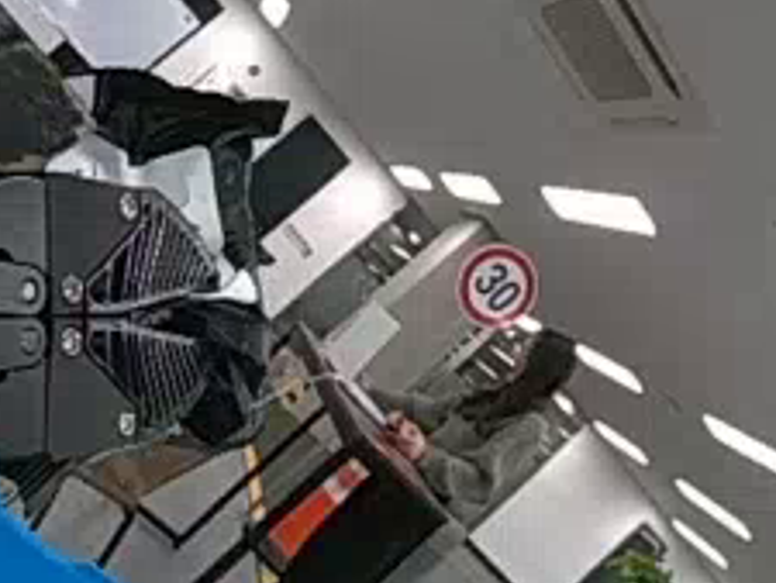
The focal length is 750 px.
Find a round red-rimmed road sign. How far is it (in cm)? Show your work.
Location: (498, 284)
Endpoints: (496, 243), (496, 325)
Span in the image = 325 - 243 = 82 px
True span ≈ 46.1 cm
Depth = focal length × true span / span in the image = 750 × 46.1 / 82 = 421.6 cm
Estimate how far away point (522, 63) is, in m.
4.01
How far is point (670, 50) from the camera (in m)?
2.94
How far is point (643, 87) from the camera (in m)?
3.25
